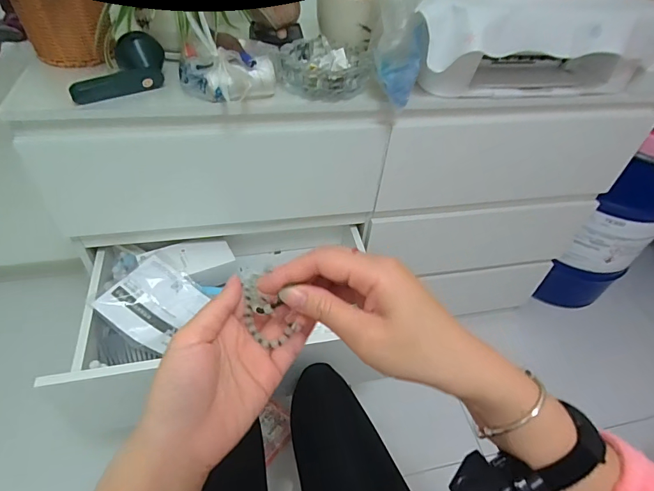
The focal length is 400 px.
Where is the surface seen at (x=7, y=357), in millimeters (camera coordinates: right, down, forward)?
(-1061, 373, 1331)

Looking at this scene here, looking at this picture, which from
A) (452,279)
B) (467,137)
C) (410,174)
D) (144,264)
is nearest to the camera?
(144,264)

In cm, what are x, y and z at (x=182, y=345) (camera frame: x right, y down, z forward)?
(-9.0, 6.3, 25.1)

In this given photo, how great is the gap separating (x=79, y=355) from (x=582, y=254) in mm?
1302

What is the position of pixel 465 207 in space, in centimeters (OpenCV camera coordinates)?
(43.5, -11.9, 125.8)

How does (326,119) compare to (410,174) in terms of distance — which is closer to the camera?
(326,119)

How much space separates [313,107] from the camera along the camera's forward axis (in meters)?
0.66

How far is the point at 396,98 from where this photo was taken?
0.66m

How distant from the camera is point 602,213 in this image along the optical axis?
3.502 feet

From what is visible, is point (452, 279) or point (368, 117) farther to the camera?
point (452, 279)

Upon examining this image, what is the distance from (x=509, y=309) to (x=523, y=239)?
0.29 m

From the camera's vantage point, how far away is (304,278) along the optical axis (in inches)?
9.76

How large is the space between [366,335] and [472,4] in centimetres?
60.5

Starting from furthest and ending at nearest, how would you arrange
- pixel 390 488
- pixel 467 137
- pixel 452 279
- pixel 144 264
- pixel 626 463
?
pixel 452 279 > pixel 467 137 > pixel 144 264 > pixel 390 488 > pixel 626 463

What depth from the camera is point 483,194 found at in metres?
1.20

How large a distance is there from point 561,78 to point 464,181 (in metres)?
0.43

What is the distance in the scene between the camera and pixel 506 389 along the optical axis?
0.23 meters

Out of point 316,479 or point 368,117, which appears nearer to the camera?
point 316,479

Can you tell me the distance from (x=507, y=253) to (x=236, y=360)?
1.22 meters

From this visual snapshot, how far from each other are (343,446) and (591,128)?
0.89 meters

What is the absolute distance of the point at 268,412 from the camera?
40.85 inches

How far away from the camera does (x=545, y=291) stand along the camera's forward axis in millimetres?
1335

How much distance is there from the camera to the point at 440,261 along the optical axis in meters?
1.39
